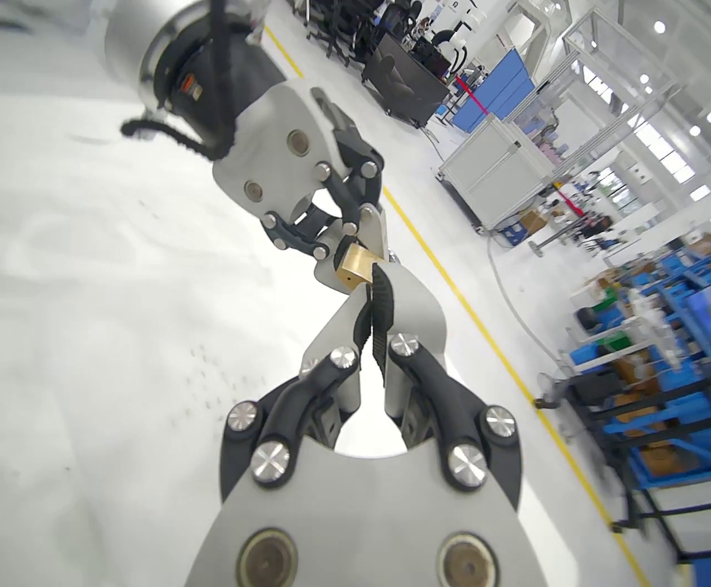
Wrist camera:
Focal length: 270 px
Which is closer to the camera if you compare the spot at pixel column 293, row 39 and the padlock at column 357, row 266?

padlock at column 357, row 266

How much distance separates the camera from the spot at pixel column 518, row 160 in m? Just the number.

2.55

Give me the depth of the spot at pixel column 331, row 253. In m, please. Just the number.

0.16

